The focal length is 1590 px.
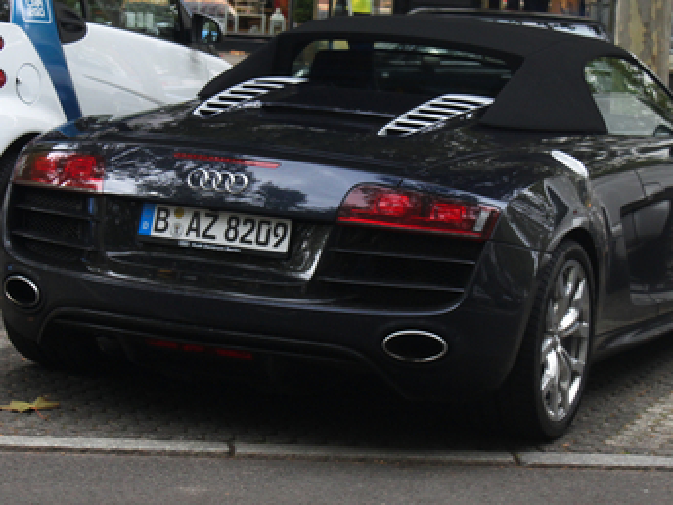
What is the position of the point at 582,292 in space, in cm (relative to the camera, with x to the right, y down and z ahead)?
(82, 13, 532)

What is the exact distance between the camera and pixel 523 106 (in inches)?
222

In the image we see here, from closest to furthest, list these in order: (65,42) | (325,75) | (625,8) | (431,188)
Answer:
(431,188) → (325,75) → (65,42) → (625,8)

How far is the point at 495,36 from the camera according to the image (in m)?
5.98

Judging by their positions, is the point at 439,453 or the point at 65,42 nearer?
the point at 439,453

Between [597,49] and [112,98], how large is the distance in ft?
8.87

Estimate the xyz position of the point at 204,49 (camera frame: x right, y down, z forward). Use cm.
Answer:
(-74, -114, 894)

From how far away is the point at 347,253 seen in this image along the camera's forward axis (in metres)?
4.81

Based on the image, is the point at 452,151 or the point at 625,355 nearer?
the point at 452,151

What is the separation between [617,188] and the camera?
5.63 m

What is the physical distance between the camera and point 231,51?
2290 cm

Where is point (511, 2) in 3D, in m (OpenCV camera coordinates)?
(2.68, -3.82, 24.23)

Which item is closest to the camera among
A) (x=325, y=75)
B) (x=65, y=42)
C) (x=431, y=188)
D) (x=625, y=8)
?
(x=431, y=188)

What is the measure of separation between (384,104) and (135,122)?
2.87 ft

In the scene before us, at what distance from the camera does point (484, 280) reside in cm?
476

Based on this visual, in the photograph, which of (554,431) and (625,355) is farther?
(625,355)

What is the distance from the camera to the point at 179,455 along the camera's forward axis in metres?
4.93

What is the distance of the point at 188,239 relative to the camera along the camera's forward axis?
4979mm

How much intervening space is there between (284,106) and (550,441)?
1486mm

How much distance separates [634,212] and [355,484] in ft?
5.56

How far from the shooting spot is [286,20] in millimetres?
23396

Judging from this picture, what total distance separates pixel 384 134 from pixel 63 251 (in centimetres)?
112

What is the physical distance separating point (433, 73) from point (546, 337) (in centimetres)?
131
